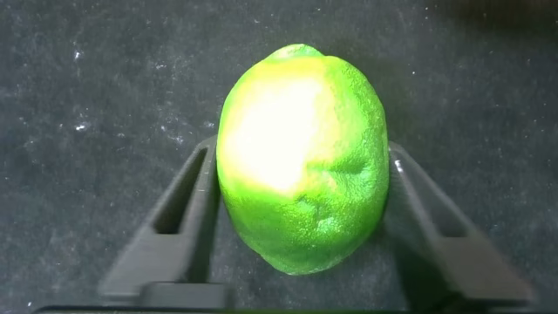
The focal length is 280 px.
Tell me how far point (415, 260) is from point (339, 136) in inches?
1.87

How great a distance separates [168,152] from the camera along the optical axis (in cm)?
14.4

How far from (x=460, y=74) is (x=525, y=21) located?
0.123ft

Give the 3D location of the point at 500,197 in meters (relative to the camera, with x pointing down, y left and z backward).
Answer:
(0.018, -0.105, -0.131)

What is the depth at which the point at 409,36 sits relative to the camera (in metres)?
0.135

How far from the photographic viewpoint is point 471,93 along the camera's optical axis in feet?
0.435

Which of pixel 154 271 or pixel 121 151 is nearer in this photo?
pixel 154 271

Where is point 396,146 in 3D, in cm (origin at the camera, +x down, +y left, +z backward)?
(-0.6, -5.1, -12.1)

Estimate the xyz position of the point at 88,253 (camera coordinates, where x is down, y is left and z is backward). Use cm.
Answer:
(4.9, 9.9, -14.8)

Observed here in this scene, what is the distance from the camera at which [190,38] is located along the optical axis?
14.3 cm

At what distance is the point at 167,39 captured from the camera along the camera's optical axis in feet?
0.471

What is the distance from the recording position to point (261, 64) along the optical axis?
103 millimetres

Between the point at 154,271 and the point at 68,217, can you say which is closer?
the point at 154,271

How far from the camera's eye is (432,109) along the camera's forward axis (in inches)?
5.27

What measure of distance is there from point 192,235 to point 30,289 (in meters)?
0.134

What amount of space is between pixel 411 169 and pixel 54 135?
0.575ft

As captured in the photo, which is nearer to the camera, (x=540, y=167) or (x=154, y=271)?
(x=154, y=271)

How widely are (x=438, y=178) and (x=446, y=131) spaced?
2.3cm

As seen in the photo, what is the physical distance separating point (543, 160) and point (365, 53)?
96 mm

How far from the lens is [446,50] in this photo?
133 millimetres

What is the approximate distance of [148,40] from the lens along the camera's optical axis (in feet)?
0.474
